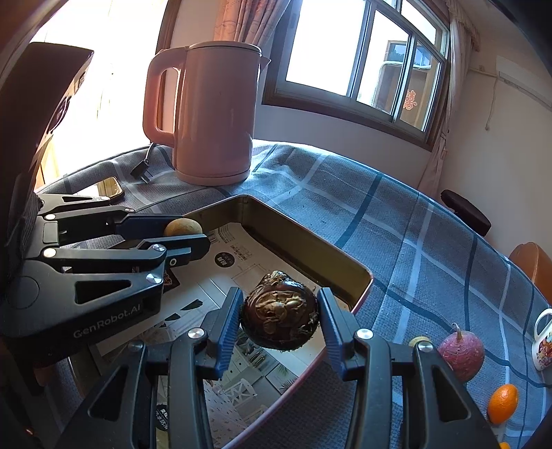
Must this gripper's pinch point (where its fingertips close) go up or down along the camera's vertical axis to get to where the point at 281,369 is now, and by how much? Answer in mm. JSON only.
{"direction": "down", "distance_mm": 53}

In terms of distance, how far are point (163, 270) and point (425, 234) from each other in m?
0.332

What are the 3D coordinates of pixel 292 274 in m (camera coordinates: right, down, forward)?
(0.013, 0.034, 0.193)

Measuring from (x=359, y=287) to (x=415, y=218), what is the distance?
0.677 ft

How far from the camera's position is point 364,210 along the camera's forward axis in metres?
0.295

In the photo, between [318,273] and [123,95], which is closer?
[318,273]

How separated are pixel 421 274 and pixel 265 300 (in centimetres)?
21.9

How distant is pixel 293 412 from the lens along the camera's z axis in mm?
102

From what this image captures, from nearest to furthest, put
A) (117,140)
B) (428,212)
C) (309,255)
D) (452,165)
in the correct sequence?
(309,255) → (428,212) → (117,140) → (452,165)

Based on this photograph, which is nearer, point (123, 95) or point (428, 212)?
point (428, 212)

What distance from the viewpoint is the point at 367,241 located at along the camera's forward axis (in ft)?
0.857

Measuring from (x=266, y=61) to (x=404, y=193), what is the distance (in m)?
0.315

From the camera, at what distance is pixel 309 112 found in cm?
102.6

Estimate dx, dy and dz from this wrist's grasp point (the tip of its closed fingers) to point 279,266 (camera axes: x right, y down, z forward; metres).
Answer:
(0.000, -0.009, 0.072)

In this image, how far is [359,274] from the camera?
0.155 metres

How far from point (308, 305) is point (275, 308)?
1.8 centimetres

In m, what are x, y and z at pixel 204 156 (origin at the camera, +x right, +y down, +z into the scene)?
(-0.112, -0.122, 0.291)

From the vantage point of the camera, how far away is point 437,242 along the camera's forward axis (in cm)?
25.8

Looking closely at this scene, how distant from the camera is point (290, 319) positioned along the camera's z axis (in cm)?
9.9

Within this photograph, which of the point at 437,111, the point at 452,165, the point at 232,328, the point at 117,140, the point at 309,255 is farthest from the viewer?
the point at 452,165

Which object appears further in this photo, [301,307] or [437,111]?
[437,111]

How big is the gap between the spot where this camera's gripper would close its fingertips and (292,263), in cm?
7.7

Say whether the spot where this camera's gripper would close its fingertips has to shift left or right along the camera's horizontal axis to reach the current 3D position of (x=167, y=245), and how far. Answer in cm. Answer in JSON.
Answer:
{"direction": "left", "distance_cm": 6.6}

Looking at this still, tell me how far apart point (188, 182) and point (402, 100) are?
5.867 feet

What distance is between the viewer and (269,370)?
0.402 feet

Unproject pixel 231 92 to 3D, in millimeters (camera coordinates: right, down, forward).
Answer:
(-67, -208, 246)

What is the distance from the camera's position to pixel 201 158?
29.1 centimetres
